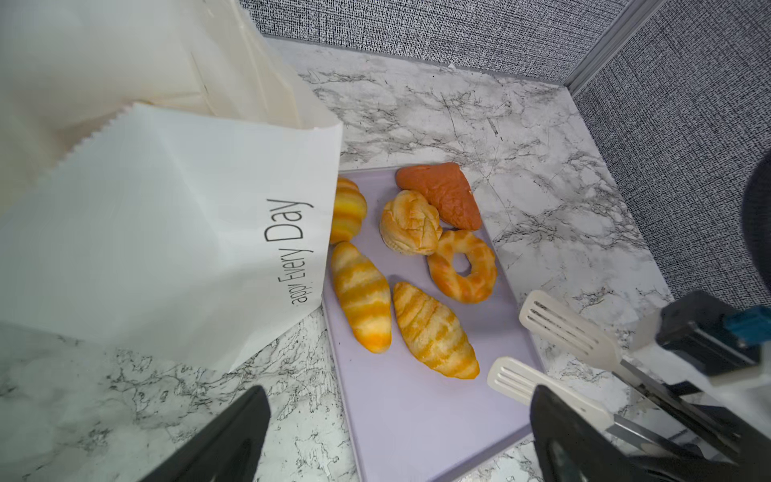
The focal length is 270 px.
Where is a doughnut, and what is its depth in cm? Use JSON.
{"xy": [470, 288], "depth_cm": 36.4}
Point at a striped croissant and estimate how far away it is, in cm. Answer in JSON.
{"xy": [435, 337], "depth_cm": 30.7}
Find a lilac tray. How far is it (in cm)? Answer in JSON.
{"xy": [429, 424], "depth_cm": 31.2}
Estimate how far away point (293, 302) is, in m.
0.255
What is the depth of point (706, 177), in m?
0.518
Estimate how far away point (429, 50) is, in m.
0.577
